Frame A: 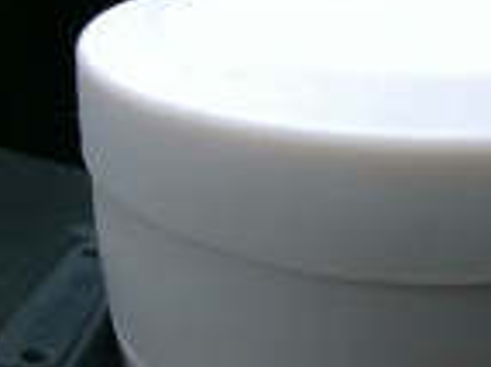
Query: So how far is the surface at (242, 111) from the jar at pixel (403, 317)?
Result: 1.7 centimetres
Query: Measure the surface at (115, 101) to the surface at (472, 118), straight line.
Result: 2.4 centimetres
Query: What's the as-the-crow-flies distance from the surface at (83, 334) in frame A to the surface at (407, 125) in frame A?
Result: 4.3 centimetres
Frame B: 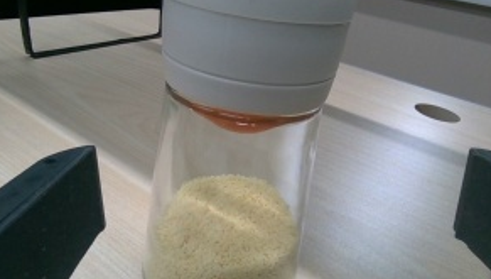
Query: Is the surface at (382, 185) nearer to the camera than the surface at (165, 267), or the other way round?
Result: the surface at (165, 267)
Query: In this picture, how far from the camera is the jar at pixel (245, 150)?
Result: 11.6 centimetres
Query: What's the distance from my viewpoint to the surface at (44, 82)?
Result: 36.1 centimetres
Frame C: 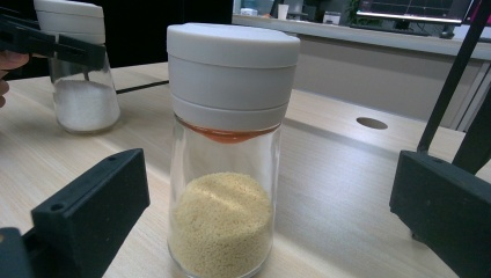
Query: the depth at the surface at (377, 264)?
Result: 18.3 centimetres
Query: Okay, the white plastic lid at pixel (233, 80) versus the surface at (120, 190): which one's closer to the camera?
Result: the surface at (120, 190)
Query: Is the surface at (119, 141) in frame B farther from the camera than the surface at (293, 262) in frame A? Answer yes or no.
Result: yes
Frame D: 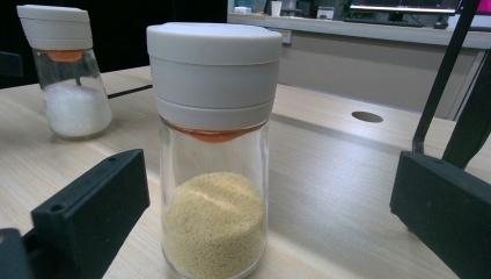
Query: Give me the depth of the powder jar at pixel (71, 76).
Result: 27.6 centimetres
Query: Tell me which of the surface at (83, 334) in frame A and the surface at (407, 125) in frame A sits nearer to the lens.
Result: the surface at (407, 125) in frame A
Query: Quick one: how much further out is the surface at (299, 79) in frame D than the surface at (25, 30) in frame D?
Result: 153.7 centimetres
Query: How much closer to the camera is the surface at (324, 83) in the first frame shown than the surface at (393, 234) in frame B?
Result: 18.6 centimetres
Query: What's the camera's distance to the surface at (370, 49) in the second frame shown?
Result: 166.1 centimetres
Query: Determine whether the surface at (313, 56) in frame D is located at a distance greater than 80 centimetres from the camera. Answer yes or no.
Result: yes
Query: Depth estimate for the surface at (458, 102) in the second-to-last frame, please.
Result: 128.8 centimetres
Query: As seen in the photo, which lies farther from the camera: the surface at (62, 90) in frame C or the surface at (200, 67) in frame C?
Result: the surface at (62, 90) in frame C
